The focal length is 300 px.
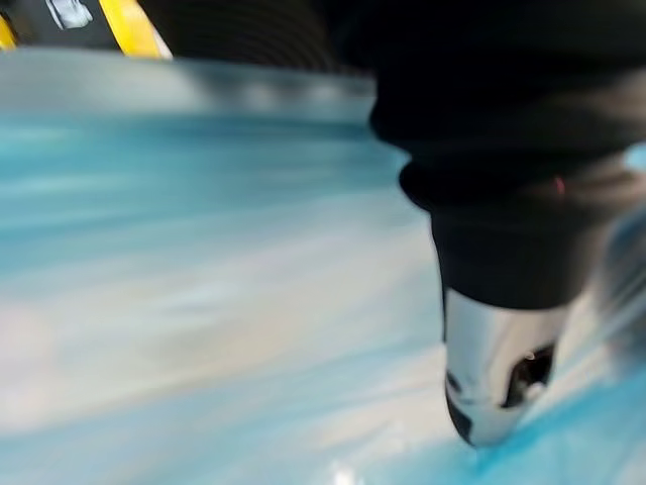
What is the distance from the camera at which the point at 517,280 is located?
0.073 meters

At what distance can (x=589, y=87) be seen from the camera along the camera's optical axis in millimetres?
75

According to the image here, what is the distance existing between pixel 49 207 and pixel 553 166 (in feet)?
0.692

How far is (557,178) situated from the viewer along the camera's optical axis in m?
0.074

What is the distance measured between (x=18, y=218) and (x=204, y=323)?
10.5 cm

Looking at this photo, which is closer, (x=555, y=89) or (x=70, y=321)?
(x=555, y=89)

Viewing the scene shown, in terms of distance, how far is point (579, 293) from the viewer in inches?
3.05

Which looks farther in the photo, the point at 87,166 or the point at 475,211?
the point at 87,166

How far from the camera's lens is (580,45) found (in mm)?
65

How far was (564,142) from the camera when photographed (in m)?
0.067

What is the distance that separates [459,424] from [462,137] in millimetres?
99

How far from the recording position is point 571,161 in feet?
0.235

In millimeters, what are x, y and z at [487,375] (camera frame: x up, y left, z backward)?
(-36, -44, -89)

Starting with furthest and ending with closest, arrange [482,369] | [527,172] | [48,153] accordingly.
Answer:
[48,153]
[482,369]
[527,172]

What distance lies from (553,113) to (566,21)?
2.8 cm

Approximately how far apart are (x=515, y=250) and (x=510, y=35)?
0.186 feet

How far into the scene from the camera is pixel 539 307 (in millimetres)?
74

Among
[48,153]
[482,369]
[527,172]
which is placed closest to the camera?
[527,172]

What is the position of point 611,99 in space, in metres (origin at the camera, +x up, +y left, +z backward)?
(0.042, -0.077, -0.086)

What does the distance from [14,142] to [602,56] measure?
0.763 ft

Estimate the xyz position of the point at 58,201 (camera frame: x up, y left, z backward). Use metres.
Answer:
(0.025, 0.140, -0.156)

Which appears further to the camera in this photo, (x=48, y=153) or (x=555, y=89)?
(x=48, y=153)

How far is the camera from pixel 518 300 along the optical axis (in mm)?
74
